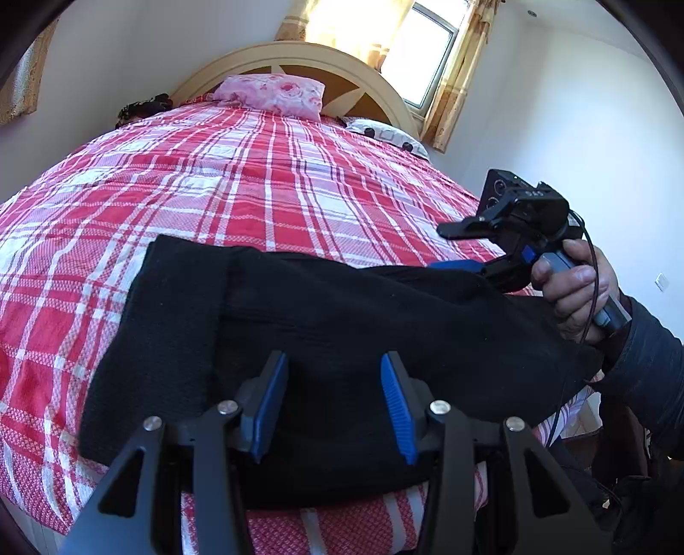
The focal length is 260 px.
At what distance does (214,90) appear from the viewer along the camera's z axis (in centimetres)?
115.6

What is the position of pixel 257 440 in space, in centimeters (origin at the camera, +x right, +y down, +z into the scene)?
(-2.2, 4.2, 6.3)

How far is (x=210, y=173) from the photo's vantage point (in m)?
0.27

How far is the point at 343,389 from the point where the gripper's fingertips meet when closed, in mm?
18

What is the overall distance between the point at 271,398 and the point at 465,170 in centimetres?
268.2

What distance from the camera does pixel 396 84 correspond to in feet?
4.98

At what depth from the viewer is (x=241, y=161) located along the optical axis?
333 mm

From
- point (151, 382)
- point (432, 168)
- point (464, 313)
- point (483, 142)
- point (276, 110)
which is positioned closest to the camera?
point (151, 382)

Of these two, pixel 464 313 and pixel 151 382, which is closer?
pixel 151 382

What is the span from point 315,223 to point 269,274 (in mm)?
125

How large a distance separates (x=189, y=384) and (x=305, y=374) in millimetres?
53

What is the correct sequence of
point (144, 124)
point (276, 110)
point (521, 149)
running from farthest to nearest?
point (521, 149) > point (276, 110) > point (144, 124)

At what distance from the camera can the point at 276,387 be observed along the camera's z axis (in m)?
0.09

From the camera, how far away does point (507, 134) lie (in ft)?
5.36

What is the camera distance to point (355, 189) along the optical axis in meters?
0.38

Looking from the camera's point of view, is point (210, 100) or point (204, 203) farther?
point (210, 100)

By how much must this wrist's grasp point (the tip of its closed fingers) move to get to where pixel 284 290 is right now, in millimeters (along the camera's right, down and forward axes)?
(-27, -36, 13)

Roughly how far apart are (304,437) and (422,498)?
0.234ft

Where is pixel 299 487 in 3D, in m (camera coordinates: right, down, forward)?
(-0.013, 0.075, 0.079)

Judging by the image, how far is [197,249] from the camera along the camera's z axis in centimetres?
14.3

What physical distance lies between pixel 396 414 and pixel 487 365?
11.4 cm

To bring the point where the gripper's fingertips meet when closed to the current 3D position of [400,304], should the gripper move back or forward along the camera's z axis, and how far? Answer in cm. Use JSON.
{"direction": "forward", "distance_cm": 3.7}

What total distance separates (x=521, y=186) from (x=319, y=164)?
341 mm

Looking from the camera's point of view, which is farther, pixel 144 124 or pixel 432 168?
pixel 432 168

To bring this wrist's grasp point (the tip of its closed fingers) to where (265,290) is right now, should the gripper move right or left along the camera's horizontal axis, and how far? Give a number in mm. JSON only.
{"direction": "left", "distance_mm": 37}

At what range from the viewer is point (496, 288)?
214mm

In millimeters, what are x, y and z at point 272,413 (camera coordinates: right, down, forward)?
(-21, 42, 82)
